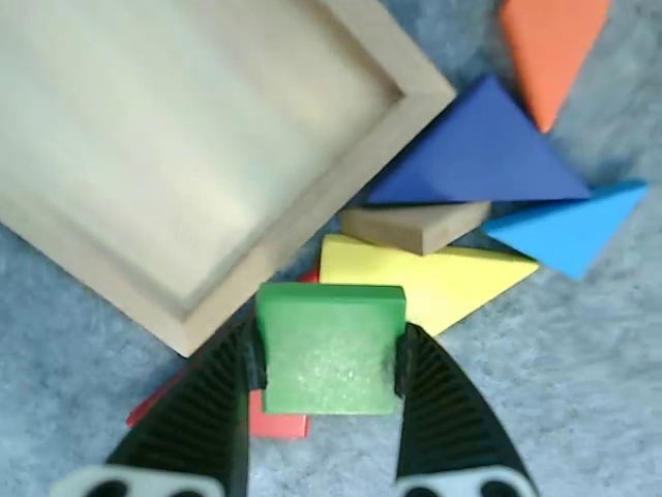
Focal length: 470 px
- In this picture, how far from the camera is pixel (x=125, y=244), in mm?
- Its depth is about 150 mm.
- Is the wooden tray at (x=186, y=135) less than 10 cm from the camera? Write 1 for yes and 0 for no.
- 0
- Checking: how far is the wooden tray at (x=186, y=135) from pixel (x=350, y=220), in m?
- Just about 0.054 m.
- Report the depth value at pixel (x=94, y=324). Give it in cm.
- The depth is 16.5 cm.
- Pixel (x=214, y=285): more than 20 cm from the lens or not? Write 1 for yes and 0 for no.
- 0
